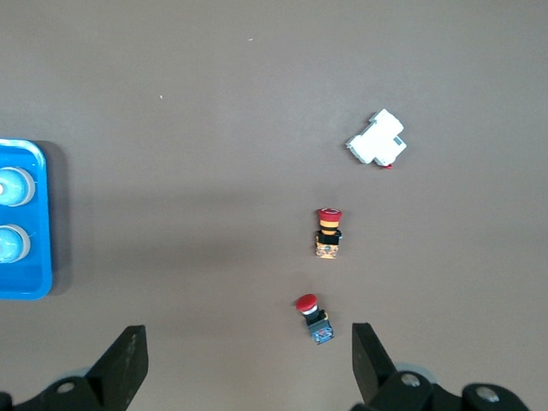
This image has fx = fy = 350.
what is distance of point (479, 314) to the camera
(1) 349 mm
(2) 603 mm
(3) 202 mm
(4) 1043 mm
2
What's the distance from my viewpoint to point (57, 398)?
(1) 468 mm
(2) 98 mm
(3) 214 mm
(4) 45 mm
2
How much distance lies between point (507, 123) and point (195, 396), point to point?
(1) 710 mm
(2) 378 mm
1
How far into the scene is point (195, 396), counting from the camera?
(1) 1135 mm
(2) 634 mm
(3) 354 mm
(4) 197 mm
2
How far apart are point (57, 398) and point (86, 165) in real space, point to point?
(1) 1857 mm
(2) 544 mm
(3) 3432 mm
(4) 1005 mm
2
